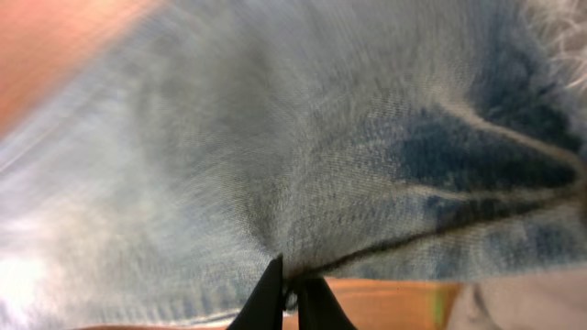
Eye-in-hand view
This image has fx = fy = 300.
What's the z-distance of the surface at (40,91) from the camera? Roughly is fine.
20 centimeters
Determine the distance from the surface at (90,64) to the surface at (32,58). Roughly is fine.
4 centimeters
i need the depth for the surface at (145,109)
Roughly is fine.
18 centimeters
Give me the range from the camera to the surface at (49,113). Roughly is fine.
21 centimeters
What is the distance between the camera and the surface at (79,122)? Roughly is fine.
20 centimeters
